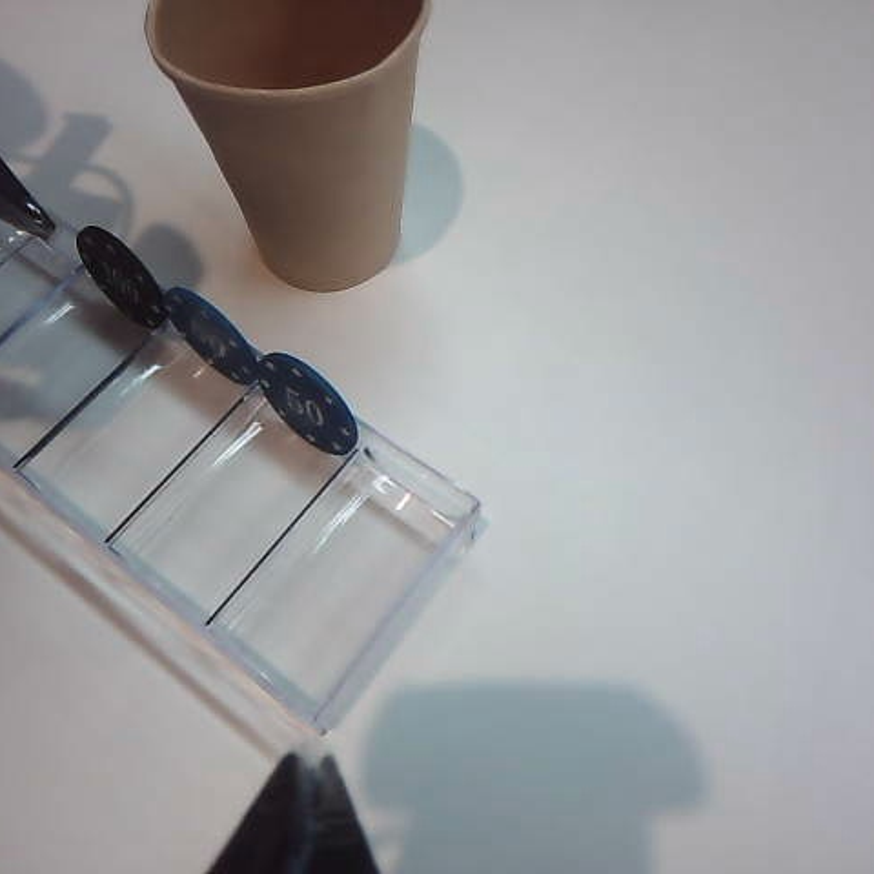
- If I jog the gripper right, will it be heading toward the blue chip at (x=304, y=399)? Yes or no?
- no
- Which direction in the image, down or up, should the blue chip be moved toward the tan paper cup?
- up
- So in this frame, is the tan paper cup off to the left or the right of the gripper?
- left
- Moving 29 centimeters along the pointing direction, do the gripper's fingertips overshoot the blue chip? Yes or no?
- yes
